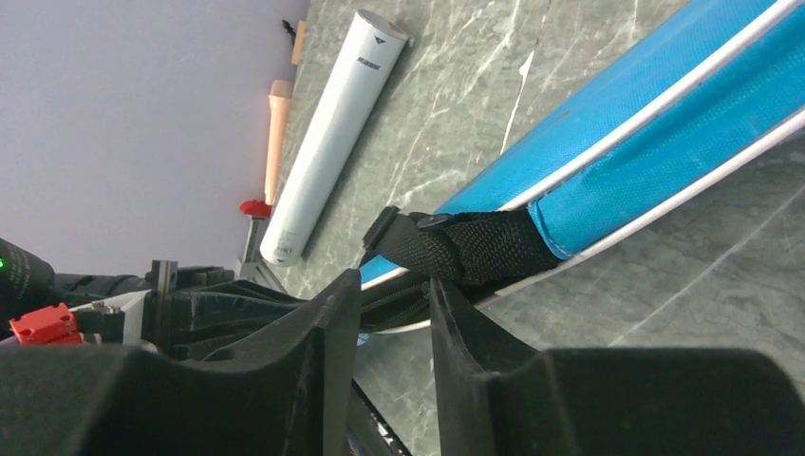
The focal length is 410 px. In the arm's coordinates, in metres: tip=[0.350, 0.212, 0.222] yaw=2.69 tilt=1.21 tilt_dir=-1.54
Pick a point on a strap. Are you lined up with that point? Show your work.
Strap: pixel (468, 247)
Going straight down, the gripper lands at: (641, 273)
Gap right in the picture ≈ 0.024 m (measured in the arm's xy plane; from this camera angle, the point appears left of the landing spot)
Gap up in the picture ≈ 0.010 m
Picture right, in the arm's axes = (cos(yaw), sin(yaw)) = (cos(2.69), sin(2.69)) = (-0.900, 0.436)
Picture up, in the arm's axes = (-sin(yaw), cos(yaw)) = (-0.436, -0.900)
Move = gap right * picture right + gap up * picture up = 0.024 * (-0.900, 0.436) + 0.010 * (-0.436, -0.900) = (-0.026, 0.001) m
Target = tip + move = (0.350, 0.212) + (-0.026, 0.001) = (0.324, 0.213) m
Distance to move = sqrt((-0.026)^2 + 0.001^2) = 0.026 m
Lined up (within 0.02 m)? 0.026 >= 0.02, so no
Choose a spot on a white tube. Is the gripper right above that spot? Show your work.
White tube: pixel (376, 38)
Going straight down, the gripper lands at: (641, 273)
Gap right in the picture ≈ -0.240 m
Gap up in the picture ≈ 0.261 m
Picture right, in the arm's axes = (cos(yaw), sin(yaw)) = (cos(2.69), sin(2.69)) = (-0.900, 0.436)
Picture up, in the arm's axes = (-sin(yaw), cos(yaw)) = (-0.436, -0.900)
Move = gap right * picture right + gap up * picture up = -0.240 * (-0.900, 0.436) + 0.261 * (-0.436, -0.900) = (0.102, -0.340) m
Target = tip + move = (0.350, 0.212) + (0.102, -0.340) = (0.452, -0.128) m
Distance to move = sqrt(0.102^2 + (-0.340)^2) = 0.355 m
Lined up (within 0.02 m)? 0.355 >= 0.02, so no
